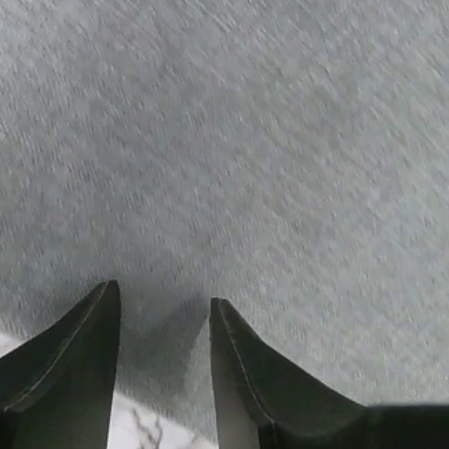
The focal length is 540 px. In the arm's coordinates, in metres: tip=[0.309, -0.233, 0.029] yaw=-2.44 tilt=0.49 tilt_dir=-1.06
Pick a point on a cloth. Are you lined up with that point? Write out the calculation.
Cloth: pixel (332, 119)
Going straight down, the gripper lands at: (155, 289)
Offset right in the picture ≈ 0.048 m
Offset up in the picture ≈ 0.049 m
Picture right, in the arm's axes = (cos(yaw), sin(yaw)) = (cos(-2.44), sin(-2.44)) = (-0.764, -0.645)
Picture up, in the arm's axes = (-sin(yaw), cos(yaw)) = (0.645, -0.764)
Move = offset right × picture right + offset up × picture up = 0.048 × (-0.764, -0.645) + 0.049 × (0.645, -0.764) = (-0.005, -0.068) m
New position = tip + move = (0.309, -0.233) + (-0.005, -0.068) = (0.304, -0.301) m
Length of the move = √((-0.005)² + (-0.068)²) = 0.068 m
Lined up (within 0.02 m)? 0.068 ≥ 0.02, so no
